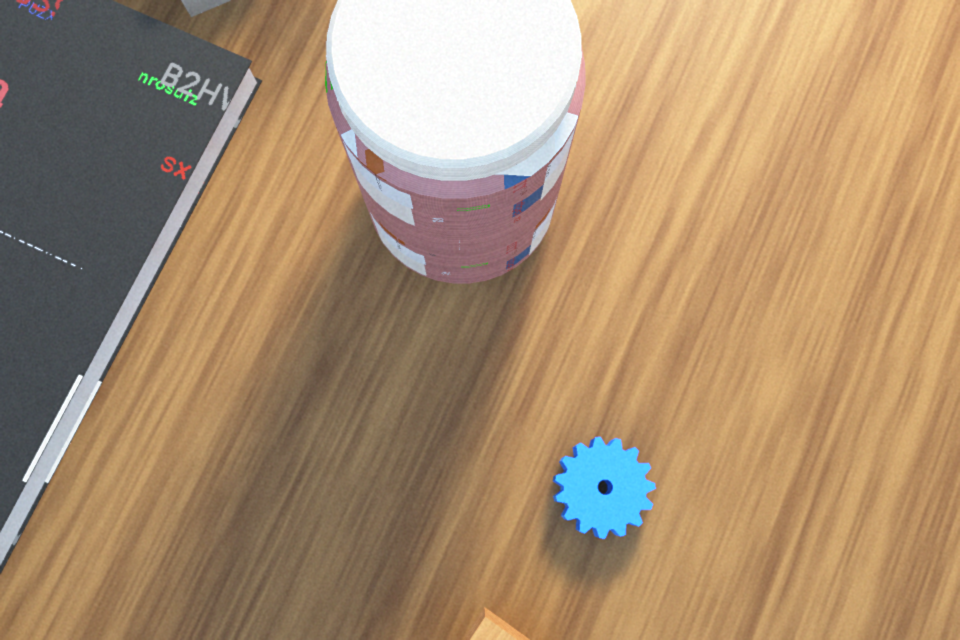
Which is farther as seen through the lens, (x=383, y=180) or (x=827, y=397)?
(x=827, y=397)

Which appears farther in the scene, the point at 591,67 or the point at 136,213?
the point at 591,67

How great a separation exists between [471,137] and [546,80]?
0.028 meters

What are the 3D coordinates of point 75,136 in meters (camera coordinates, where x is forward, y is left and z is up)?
(0.395, 0.170, 0.077)

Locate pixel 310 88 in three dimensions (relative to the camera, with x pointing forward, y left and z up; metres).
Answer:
(0.421, 0.076, 0.103)

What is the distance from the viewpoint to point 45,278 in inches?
15.12

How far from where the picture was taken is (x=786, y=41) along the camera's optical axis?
42.5 centimetres

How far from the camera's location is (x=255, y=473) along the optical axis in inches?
15.34

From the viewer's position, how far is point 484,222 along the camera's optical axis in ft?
1.028

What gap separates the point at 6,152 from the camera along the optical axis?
39.4 centimetres

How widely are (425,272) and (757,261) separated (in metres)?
0.143

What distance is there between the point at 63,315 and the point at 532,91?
22.4 cm

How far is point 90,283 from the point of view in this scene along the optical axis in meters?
0.384

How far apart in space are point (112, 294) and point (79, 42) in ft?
0.369

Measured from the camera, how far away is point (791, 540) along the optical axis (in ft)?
1.263

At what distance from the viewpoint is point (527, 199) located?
0.309 metres

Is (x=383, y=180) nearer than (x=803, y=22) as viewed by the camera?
Yes
